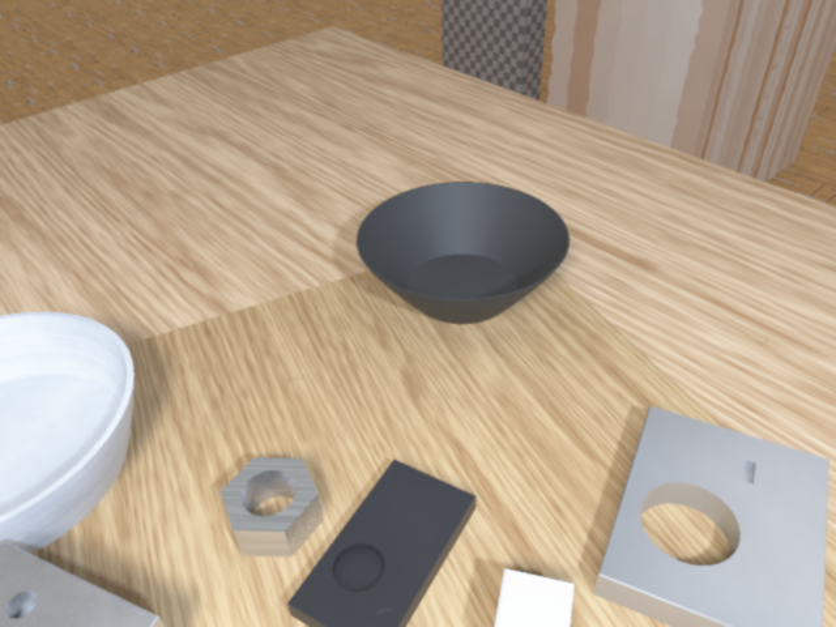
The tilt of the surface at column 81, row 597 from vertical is 90°.
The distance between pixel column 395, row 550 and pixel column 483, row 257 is 228 millimetres.
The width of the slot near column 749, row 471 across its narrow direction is 4 millimetres.
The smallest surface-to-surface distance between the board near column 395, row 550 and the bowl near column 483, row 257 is 90 millimetres.
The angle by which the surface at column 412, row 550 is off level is 0°.
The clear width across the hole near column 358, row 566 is 22 millimetres.
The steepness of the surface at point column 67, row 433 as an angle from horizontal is 0°.
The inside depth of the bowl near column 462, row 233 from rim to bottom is 40 millimetres.
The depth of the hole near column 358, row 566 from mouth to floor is 5 millimetres.
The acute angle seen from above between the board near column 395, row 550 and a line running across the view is 60°.
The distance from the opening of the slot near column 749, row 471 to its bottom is 4 millimetres.
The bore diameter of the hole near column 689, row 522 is 40 millimetres.
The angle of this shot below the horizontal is 40°.
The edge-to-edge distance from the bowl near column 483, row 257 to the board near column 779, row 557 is 87 millimetres.
